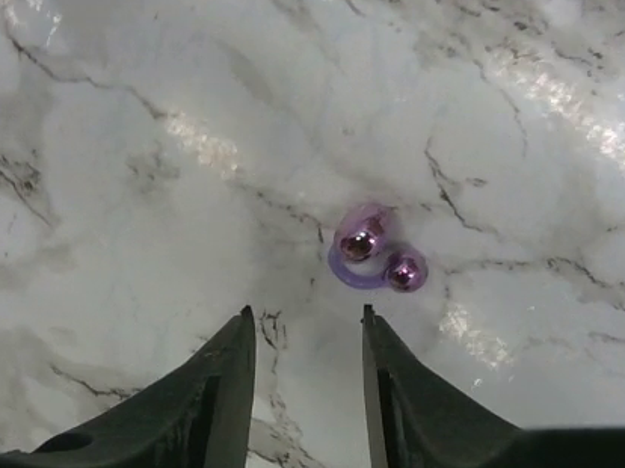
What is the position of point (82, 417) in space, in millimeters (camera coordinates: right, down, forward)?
(-82, 65, 210)

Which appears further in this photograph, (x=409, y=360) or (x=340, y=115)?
(x=340, y=115)

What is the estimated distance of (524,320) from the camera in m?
0.178

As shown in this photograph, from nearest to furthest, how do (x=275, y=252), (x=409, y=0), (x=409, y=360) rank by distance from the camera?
(x=409, y=360)
(x=409, y=0)
(x=275, y=252)

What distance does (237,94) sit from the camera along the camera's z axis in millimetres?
170

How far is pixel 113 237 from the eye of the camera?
7.42 inches

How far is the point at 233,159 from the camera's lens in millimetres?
176

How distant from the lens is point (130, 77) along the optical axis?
17.3 cm

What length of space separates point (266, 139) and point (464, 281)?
72mm

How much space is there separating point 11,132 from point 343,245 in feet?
0.352

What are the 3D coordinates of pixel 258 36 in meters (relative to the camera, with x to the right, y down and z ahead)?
(-0.015, -0.054, 0.165)

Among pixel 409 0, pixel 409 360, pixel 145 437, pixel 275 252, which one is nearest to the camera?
pixel 145 437

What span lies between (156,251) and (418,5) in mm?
106

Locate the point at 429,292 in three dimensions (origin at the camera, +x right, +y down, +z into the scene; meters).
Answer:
(0.036, 0.018, 0.179)

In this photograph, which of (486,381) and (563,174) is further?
(486,381)

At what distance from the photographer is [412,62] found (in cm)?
16.1

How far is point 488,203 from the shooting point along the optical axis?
0.169 m

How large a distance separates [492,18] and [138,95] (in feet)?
0.332

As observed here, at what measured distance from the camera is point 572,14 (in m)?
0.153

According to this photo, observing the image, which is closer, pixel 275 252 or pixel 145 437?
pixel 145 437

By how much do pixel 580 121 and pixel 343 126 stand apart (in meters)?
0.065

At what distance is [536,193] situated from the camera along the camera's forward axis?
0.547ft

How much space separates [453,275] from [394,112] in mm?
51
